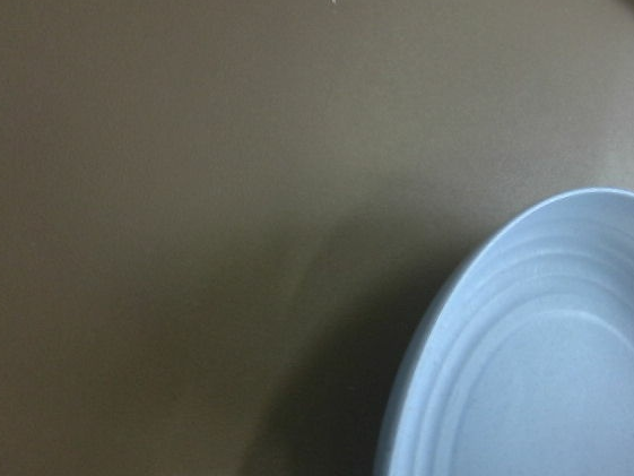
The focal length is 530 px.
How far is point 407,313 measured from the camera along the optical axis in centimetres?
18.7

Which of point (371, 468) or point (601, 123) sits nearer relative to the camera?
point (371, 468)

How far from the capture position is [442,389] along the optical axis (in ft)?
0.583

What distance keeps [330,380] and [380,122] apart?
0.093m

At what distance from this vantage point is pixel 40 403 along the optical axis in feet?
0.459

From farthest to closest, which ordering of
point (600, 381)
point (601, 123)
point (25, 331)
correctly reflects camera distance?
1. point (601, 123)
2. point (600, 381)
3. point (25, 331)

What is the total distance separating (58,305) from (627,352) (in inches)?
8.55

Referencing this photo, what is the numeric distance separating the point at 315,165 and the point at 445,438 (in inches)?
4.08

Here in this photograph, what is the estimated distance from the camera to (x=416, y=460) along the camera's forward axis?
0.171 meters

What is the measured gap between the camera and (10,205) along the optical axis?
0.467ft

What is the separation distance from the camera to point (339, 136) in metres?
0.185

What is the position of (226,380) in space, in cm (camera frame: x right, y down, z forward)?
(-2.7, 4.3, 15.9)

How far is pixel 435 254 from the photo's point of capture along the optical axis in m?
0.195

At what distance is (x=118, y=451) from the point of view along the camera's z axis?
14.6 centimetres

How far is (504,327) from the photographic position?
192 mm

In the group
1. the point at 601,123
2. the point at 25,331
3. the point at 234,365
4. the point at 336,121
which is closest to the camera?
the point at 25,331

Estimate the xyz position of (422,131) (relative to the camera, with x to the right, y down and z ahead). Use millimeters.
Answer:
(40, -40, 199)

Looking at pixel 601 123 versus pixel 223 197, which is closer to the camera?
pixel 223 197

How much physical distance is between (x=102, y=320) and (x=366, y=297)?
0.275 ft

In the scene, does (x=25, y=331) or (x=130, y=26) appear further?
(x=130, y=26)

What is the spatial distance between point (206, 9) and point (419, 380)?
0.138 m

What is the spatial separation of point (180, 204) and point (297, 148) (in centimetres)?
4.4

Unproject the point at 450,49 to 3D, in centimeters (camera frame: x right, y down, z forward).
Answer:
(5.3, -7.5, 20.9)
